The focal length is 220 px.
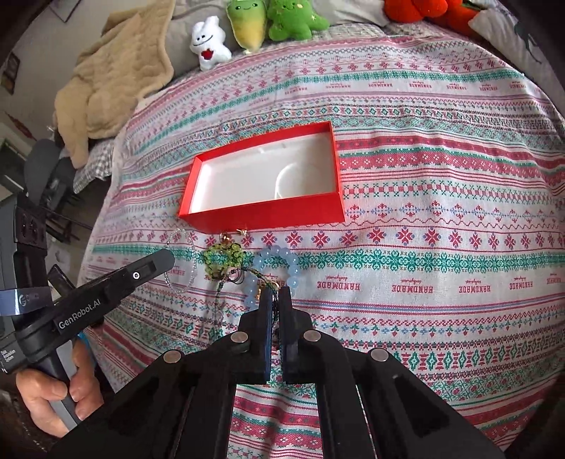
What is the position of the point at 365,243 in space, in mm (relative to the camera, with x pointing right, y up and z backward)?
(85, -5, -195)

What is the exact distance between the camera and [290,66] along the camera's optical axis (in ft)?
1.039

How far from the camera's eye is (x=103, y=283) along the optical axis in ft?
0.323

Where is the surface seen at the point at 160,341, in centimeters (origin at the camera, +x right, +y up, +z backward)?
(-15.5, -13.8, -23.7)

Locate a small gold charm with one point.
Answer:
(261, 291)

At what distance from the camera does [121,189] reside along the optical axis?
0.423m

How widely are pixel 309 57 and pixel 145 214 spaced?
422 millimetres

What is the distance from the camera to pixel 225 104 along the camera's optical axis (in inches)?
14.92

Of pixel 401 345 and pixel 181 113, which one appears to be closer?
pixel 401 345

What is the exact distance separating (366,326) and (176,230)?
27.5 cm

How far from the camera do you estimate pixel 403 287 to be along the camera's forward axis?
17.1 cm

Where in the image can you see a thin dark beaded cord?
(220, 286)

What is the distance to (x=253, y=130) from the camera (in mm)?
304

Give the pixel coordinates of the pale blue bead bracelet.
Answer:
[275, 265]

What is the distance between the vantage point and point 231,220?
0.238 meters

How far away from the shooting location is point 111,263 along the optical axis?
1.145ft

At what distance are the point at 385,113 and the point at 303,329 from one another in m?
0.309

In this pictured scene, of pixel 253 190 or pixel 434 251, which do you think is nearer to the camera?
pixel 434 251

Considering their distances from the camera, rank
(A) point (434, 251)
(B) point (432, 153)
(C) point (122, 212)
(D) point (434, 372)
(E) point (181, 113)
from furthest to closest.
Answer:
(E) point (181, 113), (C) point (122, 212), (B) point (432, 153), (A) point (434, 251), (D) point (434, 372)

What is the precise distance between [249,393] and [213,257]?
167 mm
